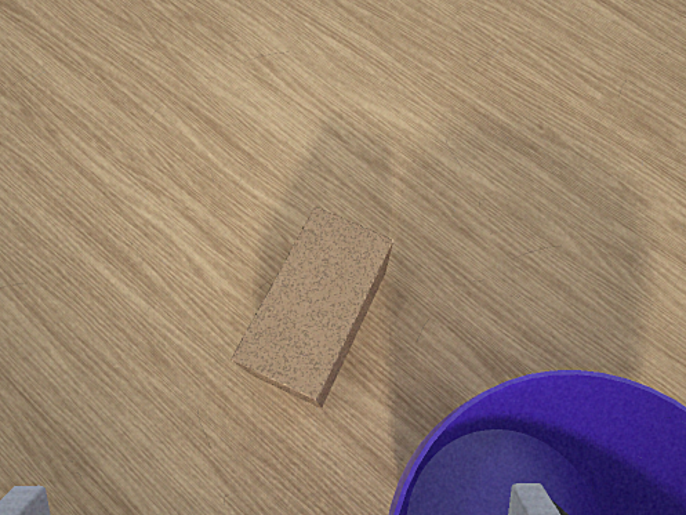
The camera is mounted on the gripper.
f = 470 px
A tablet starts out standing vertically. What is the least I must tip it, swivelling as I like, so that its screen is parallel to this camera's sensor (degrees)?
68
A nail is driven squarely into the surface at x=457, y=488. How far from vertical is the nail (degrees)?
0
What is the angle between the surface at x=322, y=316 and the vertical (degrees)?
90
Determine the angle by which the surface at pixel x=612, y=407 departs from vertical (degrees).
7
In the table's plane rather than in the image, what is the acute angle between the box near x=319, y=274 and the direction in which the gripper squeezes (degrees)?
65
